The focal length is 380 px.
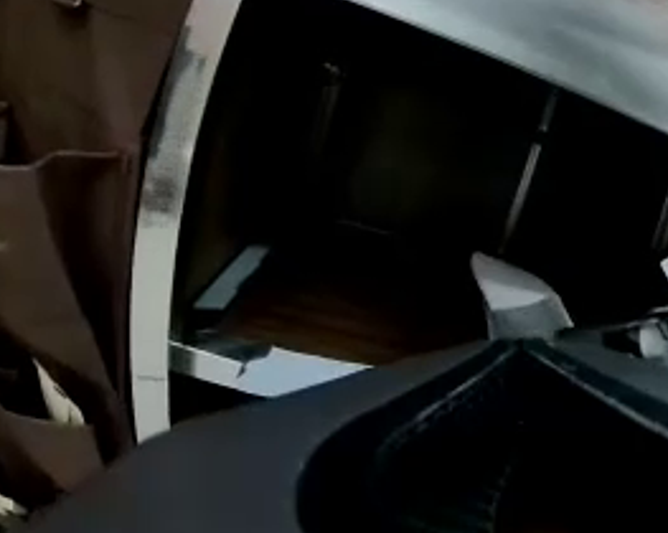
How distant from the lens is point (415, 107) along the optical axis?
590 millimetres

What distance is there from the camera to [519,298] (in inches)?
15.26

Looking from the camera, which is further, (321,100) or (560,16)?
(321,100)

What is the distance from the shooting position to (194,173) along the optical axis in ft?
0.740

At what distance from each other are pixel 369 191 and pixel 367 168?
3.9cm

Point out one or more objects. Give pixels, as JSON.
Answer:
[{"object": "brown bag", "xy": [26, 130]}]

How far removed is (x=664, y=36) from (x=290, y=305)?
36.7cm

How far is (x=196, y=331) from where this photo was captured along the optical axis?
300 mm

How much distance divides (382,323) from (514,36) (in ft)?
0.921

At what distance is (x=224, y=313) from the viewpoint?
13.01 inches

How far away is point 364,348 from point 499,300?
16.3 cm

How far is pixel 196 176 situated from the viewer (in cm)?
23.2

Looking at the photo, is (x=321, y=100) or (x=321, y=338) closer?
(x=321, y=338)

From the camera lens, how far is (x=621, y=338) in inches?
8.74

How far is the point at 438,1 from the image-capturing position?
0.165 metres

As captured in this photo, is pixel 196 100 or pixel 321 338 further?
pixel 321 338

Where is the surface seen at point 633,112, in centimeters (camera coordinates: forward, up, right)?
(16.9, 8.9, 17.5)

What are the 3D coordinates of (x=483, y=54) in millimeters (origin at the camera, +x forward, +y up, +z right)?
(173, 112, 72)
